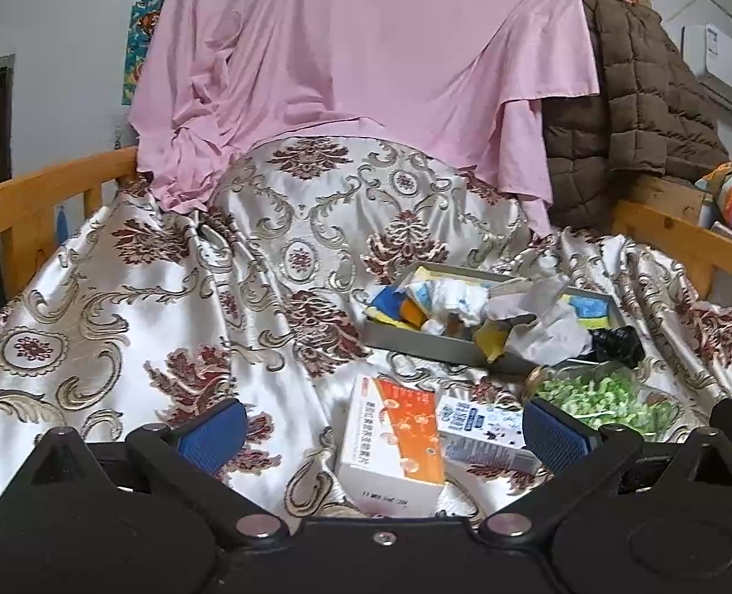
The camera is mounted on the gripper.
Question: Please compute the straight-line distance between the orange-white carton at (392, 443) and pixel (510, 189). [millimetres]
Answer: 772

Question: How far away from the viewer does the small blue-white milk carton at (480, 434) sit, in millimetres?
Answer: 363

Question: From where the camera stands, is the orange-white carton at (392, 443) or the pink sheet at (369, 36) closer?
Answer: orange-white carton

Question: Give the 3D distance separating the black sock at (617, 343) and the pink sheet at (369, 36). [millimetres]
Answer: 1019

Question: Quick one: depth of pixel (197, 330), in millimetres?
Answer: 376

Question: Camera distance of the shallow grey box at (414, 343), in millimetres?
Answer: 517

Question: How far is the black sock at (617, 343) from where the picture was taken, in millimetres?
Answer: 444

